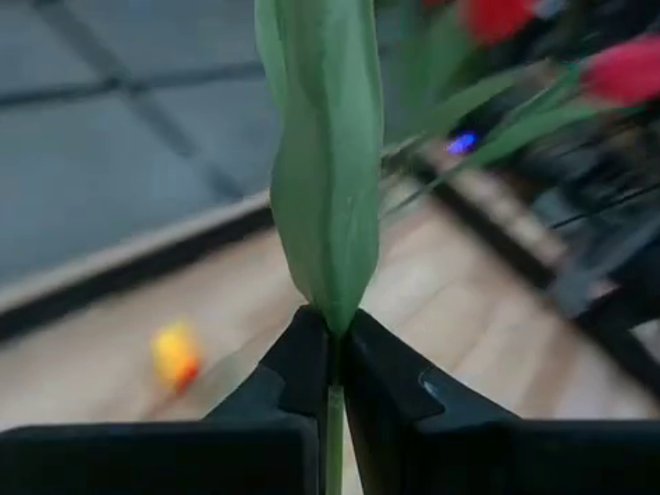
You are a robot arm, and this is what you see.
Q: Range to the spot at pixel (21,16)? Answer in meters. No need to be exact. Just the number.
A: 2.0
Q: Give me the depth of the spot at pixel (79,197). Answer in meters. No need to be exact. Just the number.
A: 1.5
Q: What distance separates the spot at pixel (120,186) from the spot at pixel (232,56)? Answer in meters. No need to be exact. Just the number.
A: 1.4
Q: What's the distance from my viewpoint to the spot at pixel (375,129)? Answer in meters. No need to be exact. Just the number.
A: 0.1
Q: Give the depth of the spot at pixel (120,186) relative to the camera. Answer in meters. No need to be exact. Just the number.
A: 1.6
